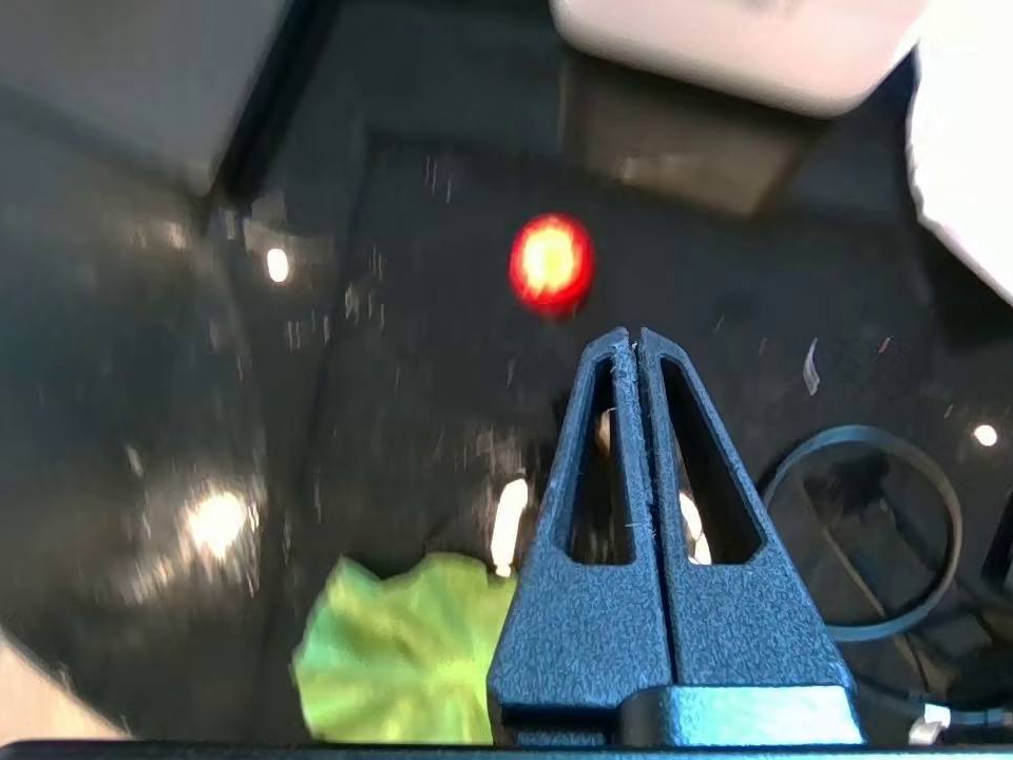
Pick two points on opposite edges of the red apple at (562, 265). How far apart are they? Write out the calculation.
Real span ≈ 3.7 cm
Edges: (509, 265), (593, 265)
Apparent span = 593 - 509 = 84 px
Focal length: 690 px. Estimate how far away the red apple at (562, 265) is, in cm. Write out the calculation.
Depth = focal length × real span / apparent span = 690 × 3.7 / 84 = 30.4 cm
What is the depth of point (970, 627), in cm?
29.4
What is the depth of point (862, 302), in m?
0.31
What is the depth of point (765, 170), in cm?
31.1
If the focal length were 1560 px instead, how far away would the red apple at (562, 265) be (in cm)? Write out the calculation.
Depth = focal length × real span / apparent span = 1560 × 3.7 / 84 = 68.7 cm
